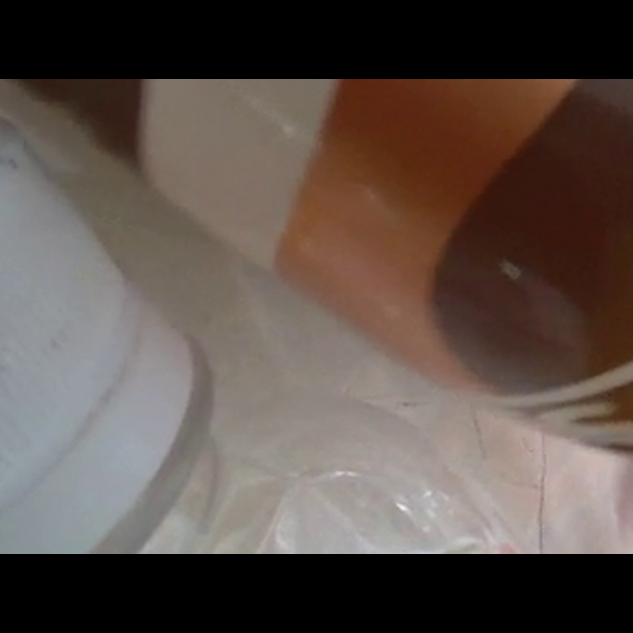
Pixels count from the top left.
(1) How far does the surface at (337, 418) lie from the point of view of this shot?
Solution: 10.6 centimeters.
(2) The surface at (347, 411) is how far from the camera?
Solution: 10.7 centimeters.
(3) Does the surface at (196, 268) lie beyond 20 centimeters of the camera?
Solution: No.
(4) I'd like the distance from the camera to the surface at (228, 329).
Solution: 9.5 centimeters.
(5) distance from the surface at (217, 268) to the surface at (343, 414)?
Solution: 2.7 centimeters.
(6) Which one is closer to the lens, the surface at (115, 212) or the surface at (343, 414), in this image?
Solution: The surface at (115, 212).
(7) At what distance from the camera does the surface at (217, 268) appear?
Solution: 9.1 centimeters.
